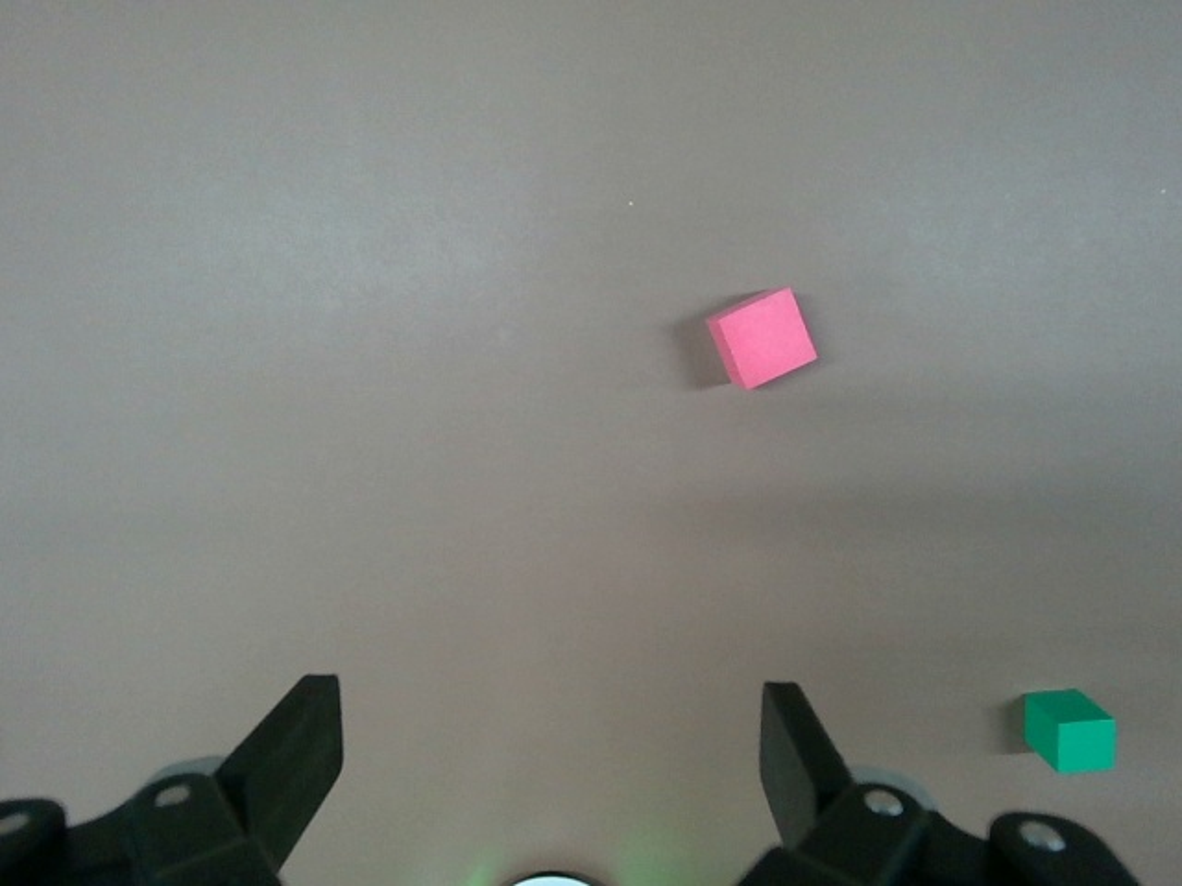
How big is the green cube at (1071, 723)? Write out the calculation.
Real size ≈ 7.1 cm
Opposite edges: (1071, 691), (1071, 772)
Size in pixels = 772 - 691 = 81 px
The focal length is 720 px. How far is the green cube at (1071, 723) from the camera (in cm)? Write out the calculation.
Distance from the camera = focal length · real size / size in pixels = 720 · 7.1 / 81 = 63.1 cm
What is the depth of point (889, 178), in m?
0.579
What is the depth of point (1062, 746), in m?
0.620
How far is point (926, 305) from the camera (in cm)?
59.8
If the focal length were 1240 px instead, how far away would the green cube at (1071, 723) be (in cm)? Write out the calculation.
Distance from the camera = focal length · real size / size in pixels = 1240 · 7.1 / 81 = 108.7 cm
